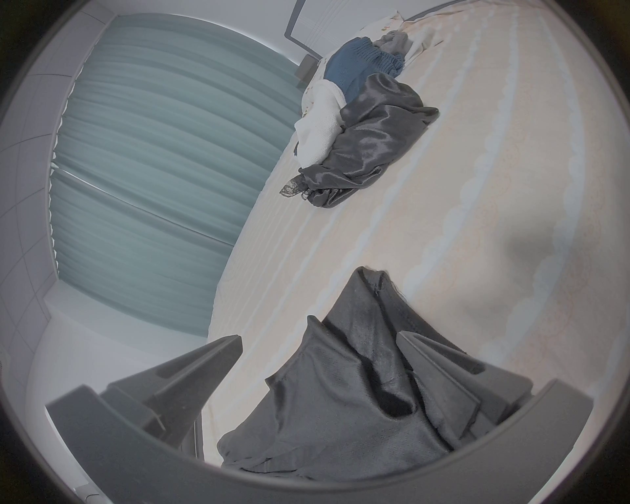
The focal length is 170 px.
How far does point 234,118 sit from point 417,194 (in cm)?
152.5

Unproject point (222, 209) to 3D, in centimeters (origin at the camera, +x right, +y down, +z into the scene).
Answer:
(-82.0, -38.2, 138.5)

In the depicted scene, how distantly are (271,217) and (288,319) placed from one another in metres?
0.39

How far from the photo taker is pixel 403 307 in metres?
0.12

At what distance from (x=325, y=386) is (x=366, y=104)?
0.31m

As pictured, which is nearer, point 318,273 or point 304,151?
point 318,273

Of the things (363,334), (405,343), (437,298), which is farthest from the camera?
(363,334)

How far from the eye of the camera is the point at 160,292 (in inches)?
58.89

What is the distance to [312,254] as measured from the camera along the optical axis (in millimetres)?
262

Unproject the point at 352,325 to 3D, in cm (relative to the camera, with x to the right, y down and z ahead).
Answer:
(3.6, 6.9, 15.3)

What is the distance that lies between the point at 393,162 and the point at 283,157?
0.88 metres

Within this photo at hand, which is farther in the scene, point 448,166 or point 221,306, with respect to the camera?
point 221,306

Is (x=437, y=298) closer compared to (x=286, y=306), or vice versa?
(x=437, y=298)

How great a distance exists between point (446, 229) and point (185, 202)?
1.70 meters

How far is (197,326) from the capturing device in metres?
1.92

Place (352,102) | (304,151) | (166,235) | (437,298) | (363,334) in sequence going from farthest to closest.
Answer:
(166,235) > (304,151) > (352,102) > (363,334) > (437,298)

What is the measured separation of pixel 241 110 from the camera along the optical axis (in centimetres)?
102.9

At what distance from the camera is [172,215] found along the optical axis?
3.984 ft

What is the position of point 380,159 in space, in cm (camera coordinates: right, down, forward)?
(8.0, -11.2, 18.3)

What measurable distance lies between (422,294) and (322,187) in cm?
20.1

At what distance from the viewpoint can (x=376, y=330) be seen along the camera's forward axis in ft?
0.43

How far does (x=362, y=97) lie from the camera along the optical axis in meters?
0.17

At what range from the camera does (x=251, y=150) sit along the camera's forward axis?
48.43 inches
